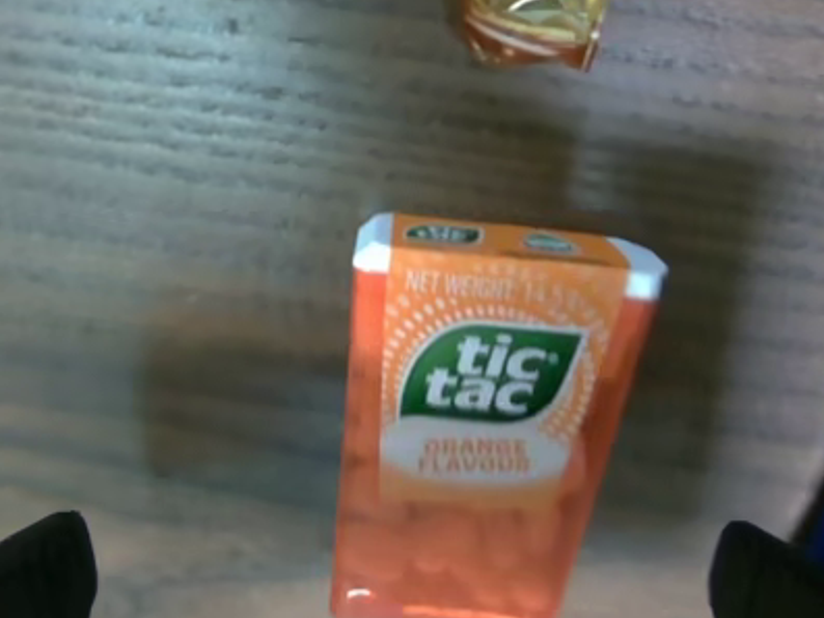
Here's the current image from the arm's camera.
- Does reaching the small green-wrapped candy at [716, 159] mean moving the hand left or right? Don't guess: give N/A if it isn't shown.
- N/A
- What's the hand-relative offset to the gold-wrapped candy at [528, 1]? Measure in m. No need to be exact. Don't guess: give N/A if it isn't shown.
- Right: 0.02 m; up: 0.07 m; forward: 0.02 m
